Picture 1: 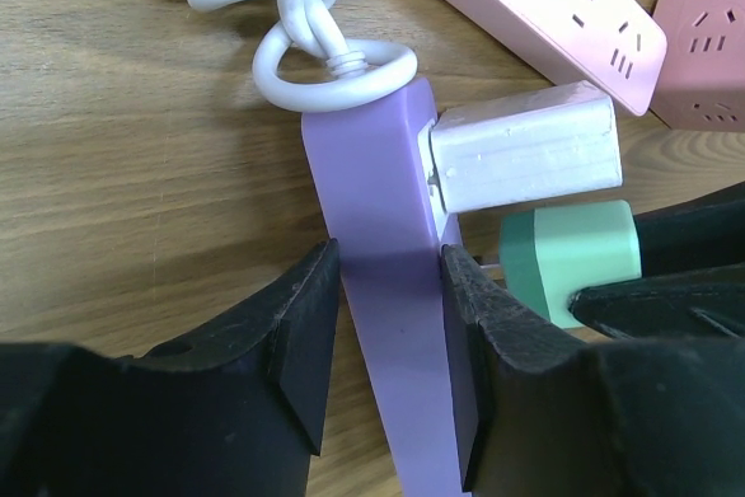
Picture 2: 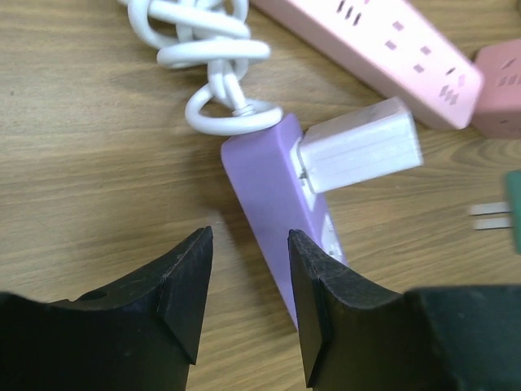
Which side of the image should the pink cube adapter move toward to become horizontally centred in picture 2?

left

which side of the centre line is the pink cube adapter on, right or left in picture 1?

right

